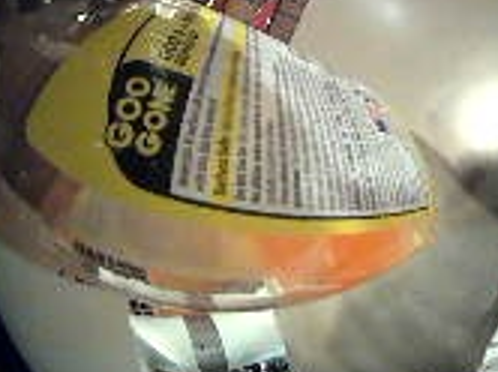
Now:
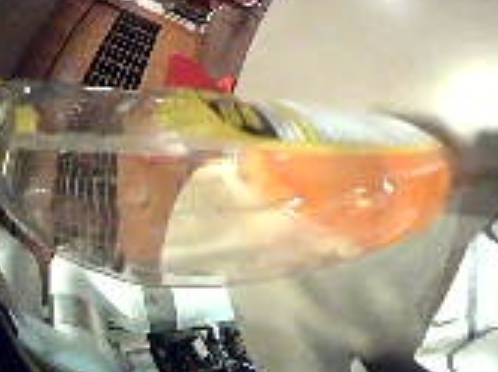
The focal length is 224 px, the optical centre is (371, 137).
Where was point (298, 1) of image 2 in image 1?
[316, 45]
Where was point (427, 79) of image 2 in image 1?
[461, 126]
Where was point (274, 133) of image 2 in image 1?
moved
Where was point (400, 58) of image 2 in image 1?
[431, 106]
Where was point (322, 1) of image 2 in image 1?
[341, 46]
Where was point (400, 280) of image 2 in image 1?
[454, 311]
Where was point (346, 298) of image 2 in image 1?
[401, 328]
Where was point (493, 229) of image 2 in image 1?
out of view
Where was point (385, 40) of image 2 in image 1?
[414, 87]
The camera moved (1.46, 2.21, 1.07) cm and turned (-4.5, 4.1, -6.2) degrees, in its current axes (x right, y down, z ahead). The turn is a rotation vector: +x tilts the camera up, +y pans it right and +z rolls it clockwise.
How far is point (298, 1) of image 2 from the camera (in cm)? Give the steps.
In image 1: (316, 45)
Lens distortion: too large to triangulate
Estimated depth ≈ 23.9 cm
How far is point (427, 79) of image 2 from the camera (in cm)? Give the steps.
In image 1: (461, 126)
Lens distortion: small
Corrected for the turn = (461, 126) rotated by (4.5, -4.1, 6.2) degrees = (445, 118)
Disparity in y = 118 - 79 = 39 px
Pixels from centre = 118 - 137 = -19 px
Depth = (focal length * move down - pixels from centre * move ahead) / disparity = (224 * 2.21 - (-19) * 1.07) / 39 = (495.04 - (-20.33)) / 39 = 515.37 / 39 = 13.2 cm
